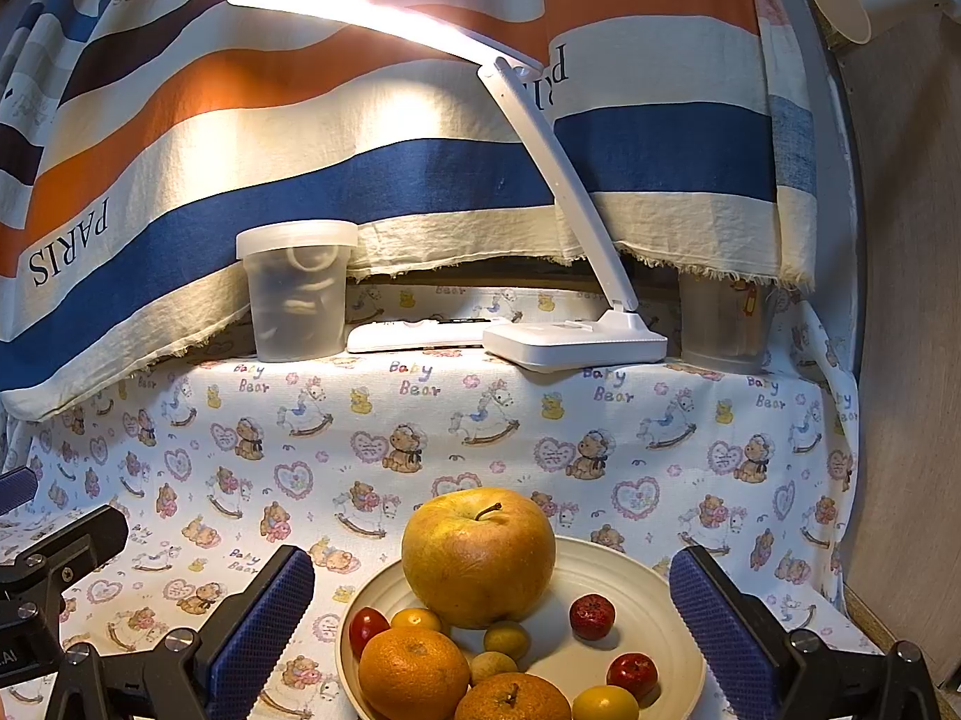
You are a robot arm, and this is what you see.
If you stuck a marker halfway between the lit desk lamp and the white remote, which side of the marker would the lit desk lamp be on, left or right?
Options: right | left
right
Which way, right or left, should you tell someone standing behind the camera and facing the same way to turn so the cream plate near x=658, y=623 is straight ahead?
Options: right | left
right
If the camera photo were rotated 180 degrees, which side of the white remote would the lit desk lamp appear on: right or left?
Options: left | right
left
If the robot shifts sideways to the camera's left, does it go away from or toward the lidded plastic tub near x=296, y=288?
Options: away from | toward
toward
